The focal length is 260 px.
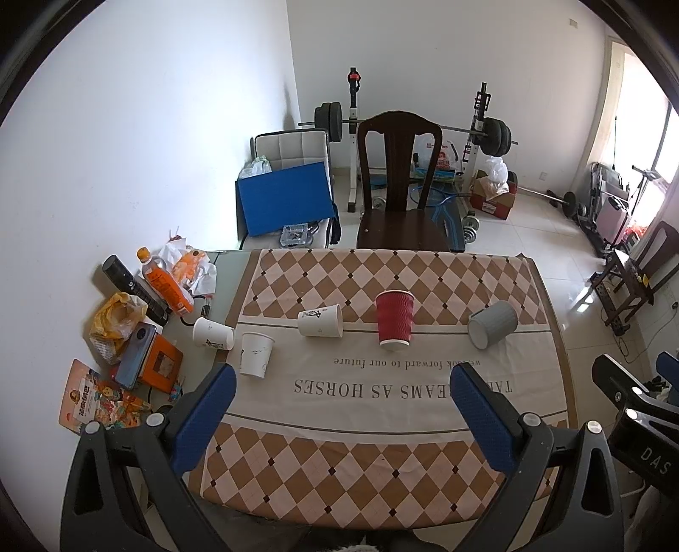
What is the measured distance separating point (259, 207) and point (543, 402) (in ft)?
4.37

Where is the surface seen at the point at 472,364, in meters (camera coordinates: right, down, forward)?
(0.299, 0.173, 0.523)

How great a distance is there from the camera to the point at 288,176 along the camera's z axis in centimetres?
116.4

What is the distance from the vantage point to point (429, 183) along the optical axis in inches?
49.54

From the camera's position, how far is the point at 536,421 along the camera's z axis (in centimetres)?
6.5

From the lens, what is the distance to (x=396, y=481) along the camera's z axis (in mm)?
390

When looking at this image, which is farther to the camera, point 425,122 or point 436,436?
point 425,122

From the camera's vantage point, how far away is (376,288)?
0.67 meters

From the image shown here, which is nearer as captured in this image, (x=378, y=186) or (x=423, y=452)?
(x=423, y=452)

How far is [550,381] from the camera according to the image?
46.3 centimetres

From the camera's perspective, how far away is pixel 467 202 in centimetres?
204.1

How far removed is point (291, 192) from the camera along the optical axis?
3.919 feet

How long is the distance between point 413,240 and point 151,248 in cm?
111.5

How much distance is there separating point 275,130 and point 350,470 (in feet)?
6.07

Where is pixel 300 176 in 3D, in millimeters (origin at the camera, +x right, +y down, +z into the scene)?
(-198, -544, 1178)

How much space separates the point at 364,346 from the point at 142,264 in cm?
56.4

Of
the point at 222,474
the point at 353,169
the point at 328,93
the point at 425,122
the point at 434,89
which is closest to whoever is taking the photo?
the point at 222,474
